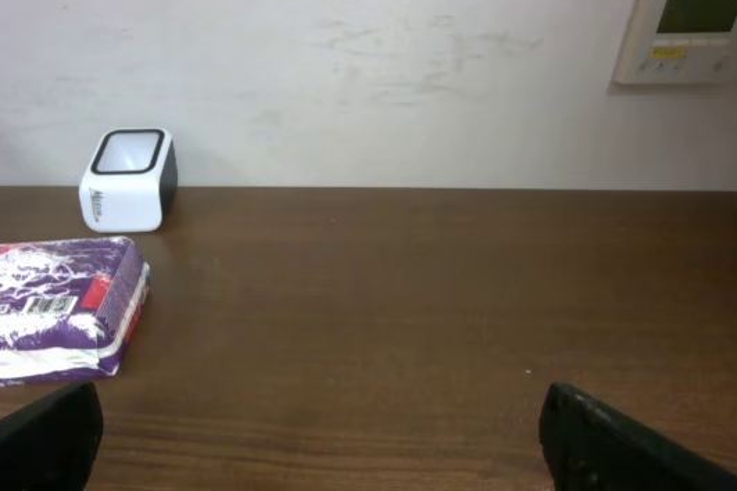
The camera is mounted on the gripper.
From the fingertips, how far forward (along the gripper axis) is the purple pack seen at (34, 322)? The purple pack seen at (34, 322) is 17.6 centimeters ahead.
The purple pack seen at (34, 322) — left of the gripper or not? yes
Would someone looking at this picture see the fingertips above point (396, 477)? Yes.
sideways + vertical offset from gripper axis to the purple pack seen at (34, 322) The sideways and vertical offset from the gripper's axis to the purple pack seen at (34, 322) is 19.1 centimeters left and 10.3 centimeters down.
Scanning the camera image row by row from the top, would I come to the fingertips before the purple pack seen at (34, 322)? No.
